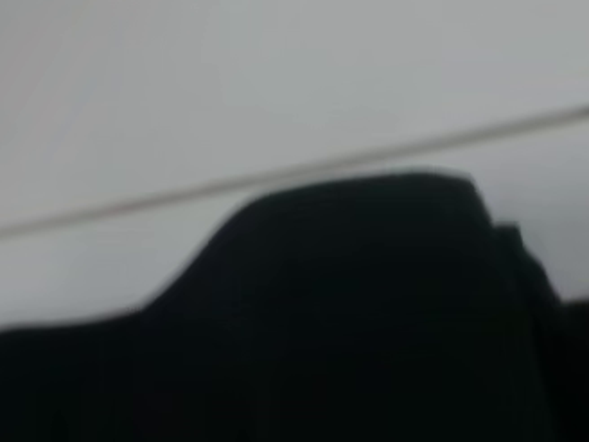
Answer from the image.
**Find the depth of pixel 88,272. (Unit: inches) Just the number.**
12.9

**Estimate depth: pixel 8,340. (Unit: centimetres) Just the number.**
31.5

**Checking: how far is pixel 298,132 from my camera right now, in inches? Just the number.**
12.8

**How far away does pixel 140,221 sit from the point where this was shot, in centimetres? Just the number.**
33.0

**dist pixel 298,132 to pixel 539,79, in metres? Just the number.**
0.070

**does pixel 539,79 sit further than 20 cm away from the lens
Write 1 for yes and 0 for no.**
1

